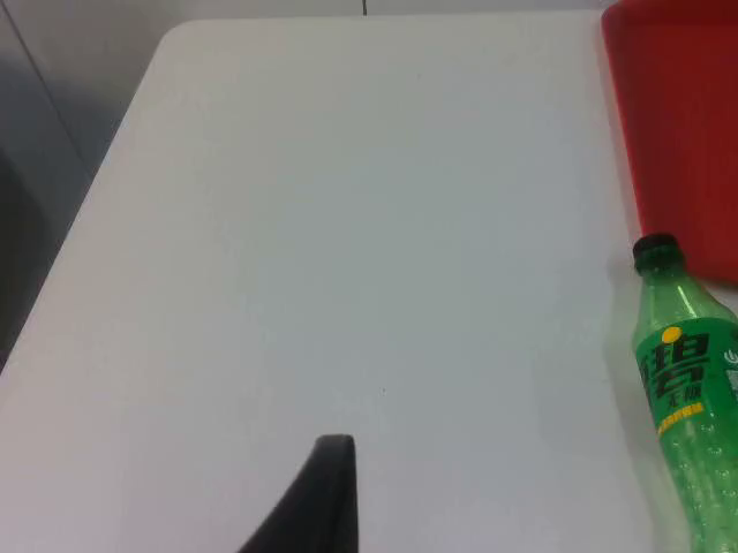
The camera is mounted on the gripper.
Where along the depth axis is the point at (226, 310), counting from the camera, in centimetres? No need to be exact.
50 cm
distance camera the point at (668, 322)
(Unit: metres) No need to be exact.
0.41 m
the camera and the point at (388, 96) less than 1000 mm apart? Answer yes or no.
yes
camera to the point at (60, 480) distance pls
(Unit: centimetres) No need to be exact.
43 cm
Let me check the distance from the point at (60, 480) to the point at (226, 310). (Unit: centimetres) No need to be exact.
15 cm
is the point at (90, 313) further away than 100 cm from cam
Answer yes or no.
no
